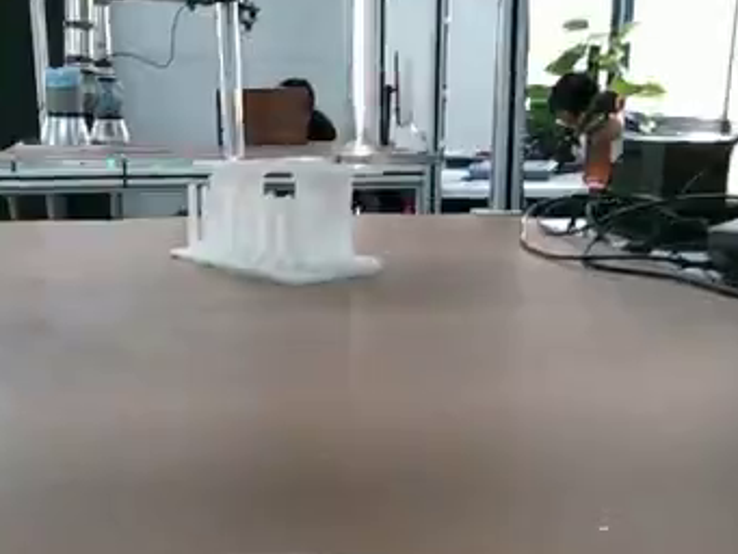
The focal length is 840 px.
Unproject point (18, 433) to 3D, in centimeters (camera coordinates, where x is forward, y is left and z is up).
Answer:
(35.9, 15.5, -6.9)

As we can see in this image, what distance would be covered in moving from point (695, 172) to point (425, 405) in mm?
711

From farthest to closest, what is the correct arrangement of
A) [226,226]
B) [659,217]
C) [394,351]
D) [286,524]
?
[659,217]
[226,226]
[394,351]
[286,524]

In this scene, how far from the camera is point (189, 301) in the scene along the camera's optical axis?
2.138 ft

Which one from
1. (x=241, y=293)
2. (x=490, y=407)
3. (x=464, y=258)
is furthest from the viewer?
(x=464, y=258)

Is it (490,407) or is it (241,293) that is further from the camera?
(241,293)

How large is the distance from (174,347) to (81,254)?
468 millimetres

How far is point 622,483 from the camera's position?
0.315 metres

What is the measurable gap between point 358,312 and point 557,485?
0.321m

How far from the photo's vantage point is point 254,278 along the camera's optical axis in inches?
30.27

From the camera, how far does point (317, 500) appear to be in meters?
0.295

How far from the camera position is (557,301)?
0.670 m

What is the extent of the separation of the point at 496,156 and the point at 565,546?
108.4 cm

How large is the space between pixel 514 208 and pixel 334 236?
605 mm

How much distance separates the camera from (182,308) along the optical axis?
63.2 cm

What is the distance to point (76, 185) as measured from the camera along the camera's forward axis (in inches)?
73.02

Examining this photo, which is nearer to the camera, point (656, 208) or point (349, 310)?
point (349, 310)

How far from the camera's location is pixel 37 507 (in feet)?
0.934

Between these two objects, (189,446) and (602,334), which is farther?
(602,334)

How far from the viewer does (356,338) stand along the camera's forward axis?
0.540 meters

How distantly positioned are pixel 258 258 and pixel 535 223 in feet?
1.771

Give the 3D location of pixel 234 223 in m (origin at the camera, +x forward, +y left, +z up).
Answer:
(0.818, 0.131, 0.050)

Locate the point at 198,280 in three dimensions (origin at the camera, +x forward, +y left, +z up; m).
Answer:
(0.754, 0.155, -0.004)
